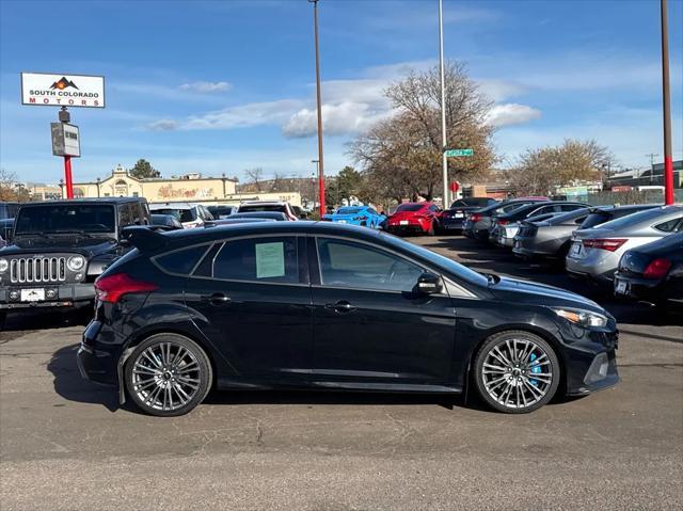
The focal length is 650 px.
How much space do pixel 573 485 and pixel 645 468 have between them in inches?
24.3

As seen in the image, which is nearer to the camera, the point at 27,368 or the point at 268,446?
the point at 268,446

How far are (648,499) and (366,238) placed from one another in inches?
109

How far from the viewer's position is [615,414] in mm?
5297

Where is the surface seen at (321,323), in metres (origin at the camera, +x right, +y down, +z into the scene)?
(-0.16, 0.55, 5.18)

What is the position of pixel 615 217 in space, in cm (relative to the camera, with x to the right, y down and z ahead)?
(548, -77, 1292)

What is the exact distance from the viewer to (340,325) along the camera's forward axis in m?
5.17

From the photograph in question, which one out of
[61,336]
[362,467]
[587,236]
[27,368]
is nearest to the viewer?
[362,467]

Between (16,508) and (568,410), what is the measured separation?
413cm

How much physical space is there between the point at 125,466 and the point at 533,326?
3.22 m

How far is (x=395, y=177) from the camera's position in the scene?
48.2m

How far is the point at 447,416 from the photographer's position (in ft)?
17.3

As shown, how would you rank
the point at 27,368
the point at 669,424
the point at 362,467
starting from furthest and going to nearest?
the point at 27,368, the point at 669,424, the point at 362,467

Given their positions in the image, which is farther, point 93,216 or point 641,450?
point 93,216

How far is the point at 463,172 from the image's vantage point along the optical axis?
4609 cm

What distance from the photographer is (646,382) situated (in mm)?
6219

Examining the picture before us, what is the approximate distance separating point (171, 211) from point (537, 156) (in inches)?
2234

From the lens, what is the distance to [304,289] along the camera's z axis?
525 cm

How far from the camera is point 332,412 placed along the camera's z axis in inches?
214

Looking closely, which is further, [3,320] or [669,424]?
[3,320]

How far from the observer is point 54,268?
8.78 m

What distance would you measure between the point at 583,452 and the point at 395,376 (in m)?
1.50

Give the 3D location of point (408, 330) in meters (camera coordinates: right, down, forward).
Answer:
(0.53, 0.60, 5.16)
